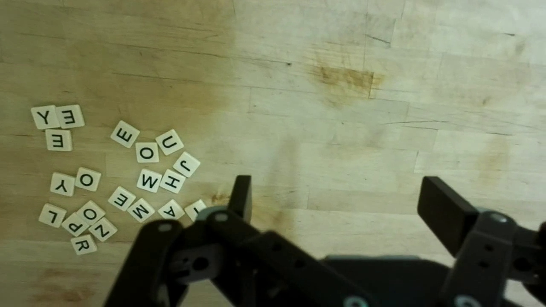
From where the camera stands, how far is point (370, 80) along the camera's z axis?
0.938 feet

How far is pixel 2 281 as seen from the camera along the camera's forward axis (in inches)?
12.13

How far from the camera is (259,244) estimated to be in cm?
9.3

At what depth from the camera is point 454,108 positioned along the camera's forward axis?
302mm

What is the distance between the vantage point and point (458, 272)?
0.258 feet

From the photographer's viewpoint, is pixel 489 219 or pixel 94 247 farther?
pixel 94 247

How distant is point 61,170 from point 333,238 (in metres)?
0.27

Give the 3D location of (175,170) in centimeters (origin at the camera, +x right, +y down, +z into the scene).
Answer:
(-9.3, 1.5, 29.1)

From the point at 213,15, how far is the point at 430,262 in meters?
0.24

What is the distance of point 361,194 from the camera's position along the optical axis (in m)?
0.32

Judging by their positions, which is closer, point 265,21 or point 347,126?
point 265,21

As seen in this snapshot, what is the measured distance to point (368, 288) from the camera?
8.3 cm

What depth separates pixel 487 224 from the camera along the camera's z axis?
111mm

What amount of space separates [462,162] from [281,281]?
0.31 metres

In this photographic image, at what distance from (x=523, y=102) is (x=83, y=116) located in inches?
16.18

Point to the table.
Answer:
(277, 128)

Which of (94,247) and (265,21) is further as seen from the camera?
(94,247)

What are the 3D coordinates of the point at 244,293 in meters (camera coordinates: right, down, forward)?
(-0.010, 0.044, 0.098)
